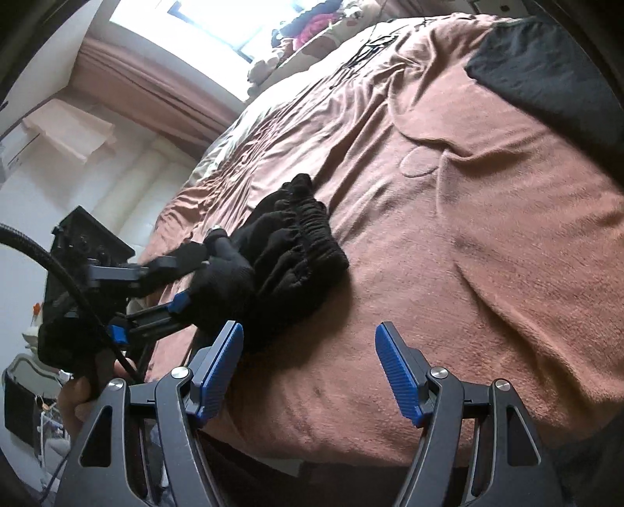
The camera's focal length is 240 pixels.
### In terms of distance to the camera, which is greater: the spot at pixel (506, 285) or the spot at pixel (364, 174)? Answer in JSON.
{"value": "spot at pixel (364, 174)"}

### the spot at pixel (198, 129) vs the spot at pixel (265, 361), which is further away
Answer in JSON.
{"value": "spot at pixel (198, 129)"}

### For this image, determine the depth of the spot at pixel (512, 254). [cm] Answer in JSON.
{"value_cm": 12.0}

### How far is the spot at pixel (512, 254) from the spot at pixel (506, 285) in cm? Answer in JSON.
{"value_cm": 2.3}

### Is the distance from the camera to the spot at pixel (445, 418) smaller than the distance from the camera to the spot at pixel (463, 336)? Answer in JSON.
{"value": true}

